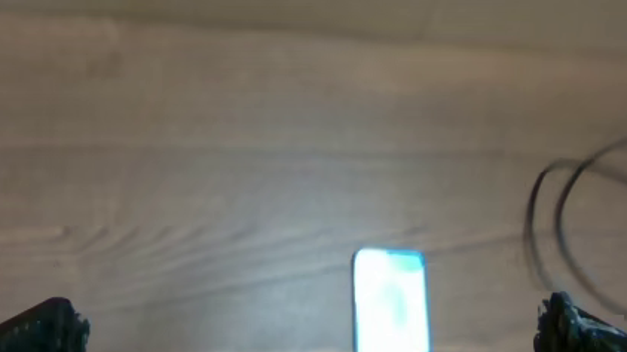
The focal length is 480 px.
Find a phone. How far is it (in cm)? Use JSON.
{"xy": [392, 324], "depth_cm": 48.0}
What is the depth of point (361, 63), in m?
0.610
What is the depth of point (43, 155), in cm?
49.2
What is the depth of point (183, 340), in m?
0.447
